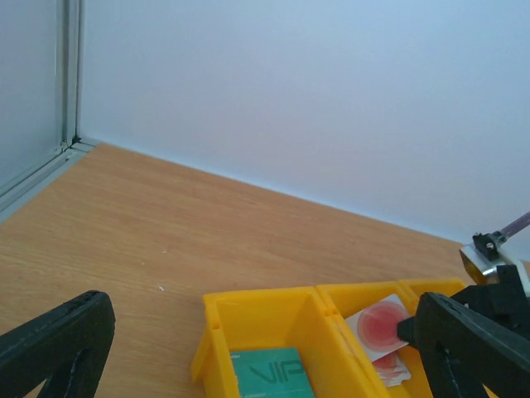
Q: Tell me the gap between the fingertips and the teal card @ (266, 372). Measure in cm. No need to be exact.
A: Approx. 24 centimetres.
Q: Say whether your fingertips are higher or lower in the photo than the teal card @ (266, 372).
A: Higher.
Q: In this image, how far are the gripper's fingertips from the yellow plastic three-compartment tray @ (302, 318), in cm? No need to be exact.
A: Approx. 25 centimetres.
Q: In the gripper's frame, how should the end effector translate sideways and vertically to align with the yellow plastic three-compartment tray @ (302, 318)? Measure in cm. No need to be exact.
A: Right: 4 centimetres, down: 18 centimetres.
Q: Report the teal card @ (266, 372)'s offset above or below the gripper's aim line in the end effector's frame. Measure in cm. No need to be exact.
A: Down: 21 centimetres.
